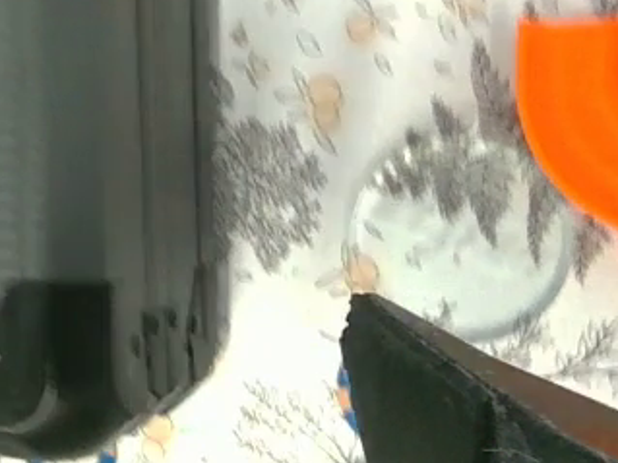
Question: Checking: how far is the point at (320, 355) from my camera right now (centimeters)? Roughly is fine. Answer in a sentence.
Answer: The point at (320, 355) has a depth from the camera of 29 centimeters.

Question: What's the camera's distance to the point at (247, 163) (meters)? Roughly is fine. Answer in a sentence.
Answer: The depth of the point at (247, 163) is 0.29 meters.

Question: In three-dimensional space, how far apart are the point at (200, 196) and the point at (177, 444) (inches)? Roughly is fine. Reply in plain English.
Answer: Straight-line distance, the point at (200, 196) to the point at (177, 444): 4 inches.

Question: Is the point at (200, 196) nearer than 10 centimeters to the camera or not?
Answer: nope

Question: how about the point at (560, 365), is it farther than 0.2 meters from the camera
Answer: yep

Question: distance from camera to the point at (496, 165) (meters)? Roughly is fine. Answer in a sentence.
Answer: The point at (496, 165) has a depth from the camera of 0.27 meters.

